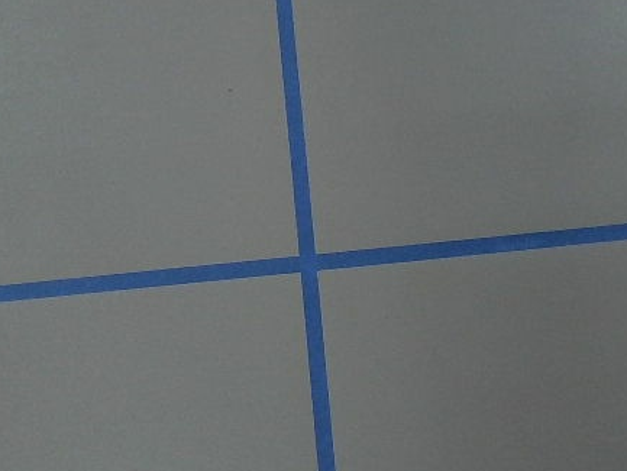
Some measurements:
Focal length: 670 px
Q: how about the surface at x=604, y=165, is it farther than 260 mm from the camera
A: Yes.
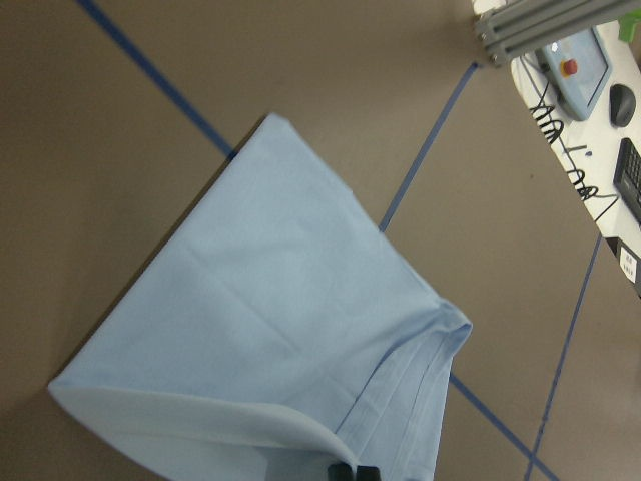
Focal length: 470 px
Q: how about the surface at x=216, y=111, is it farther than 700 mm from the camera
A: No.
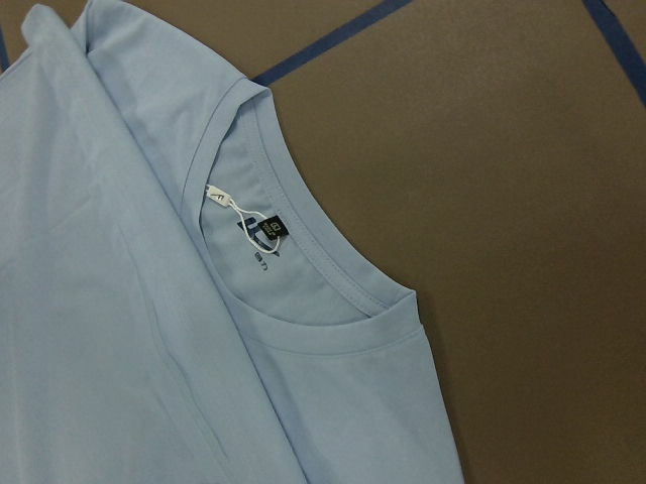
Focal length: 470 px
Q: how about the surface at x=524, y=309, is it farther than 300 mm from the camera
A: No.
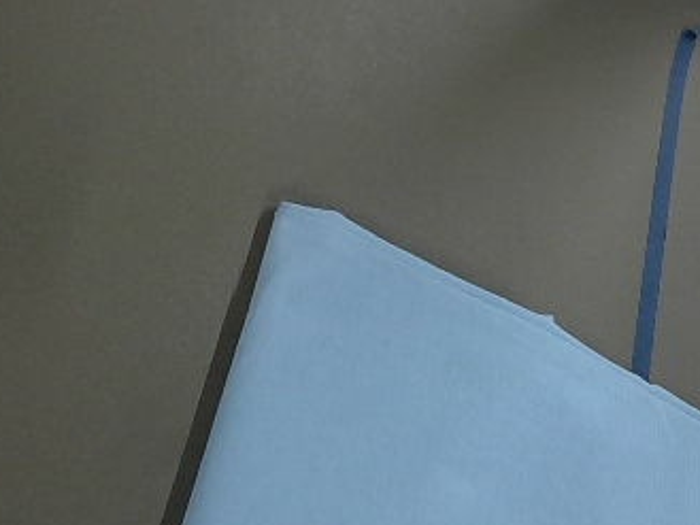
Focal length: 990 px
Q: how about the surface at x=130, y=126, is it farther than 100 mm from the camera
A: Yes.
